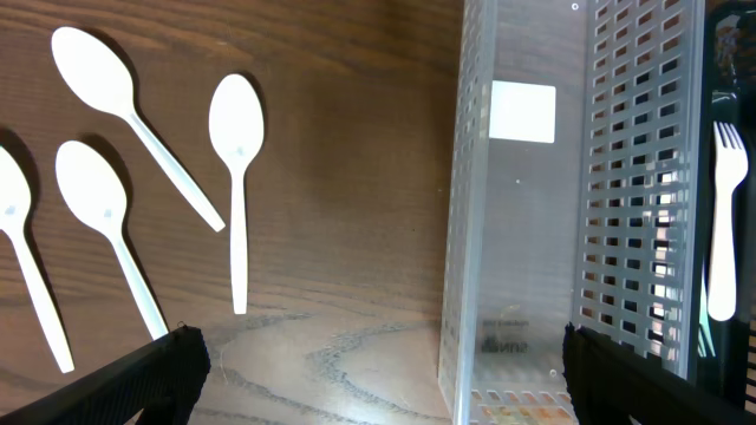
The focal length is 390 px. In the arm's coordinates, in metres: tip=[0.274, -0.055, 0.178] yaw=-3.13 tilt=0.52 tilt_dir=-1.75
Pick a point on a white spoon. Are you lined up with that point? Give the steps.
White spoon: at (238, 128)
Spot straight below the gripper: (349, 270)
Gap right in the picture: about -0.083 m
Gap up in the picture: about 0.103 m
Picture right, in the arm's axes = (cos(yaw), sin(yaw)) = (cos(-3.13), sin(-3.13)) = (-1.000, -0.012)
Picture up, in the arm's axes = (-sin(yaw), cos(yaw)) = (0.012, -1.000)
Move = gap right * picture right + gap up * picture up = -0.083 * (-1.000, -0.012) + 0.103 * (0.012, -1.000) = (0.084, -0.102) m
Goal = tip + move = (0.274, -0.055) + (0.084, -0.102) = (0.358, -0.157) m
Length of the move = sqrt(0.084^2 + (-0.102)^2) = 0.132 m
Lined up (within 0.02 m)? 0.132 >= 0.02, so no
